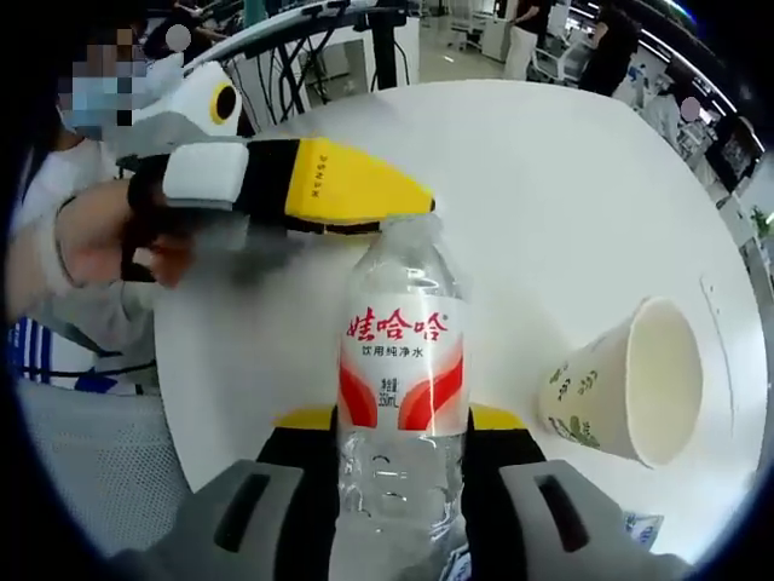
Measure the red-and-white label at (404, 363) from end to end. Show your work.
Actual size ~ 4.4 cm
Edge pixels: (401, 430), (408, 295)
Size in pixels = sqrt((408 - 401)**2 + (430 - 295)**2) = 135 px
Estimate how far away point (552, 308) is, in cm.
14.6
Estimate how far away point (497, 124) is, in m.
0.229
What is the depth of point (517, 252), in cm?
16.2
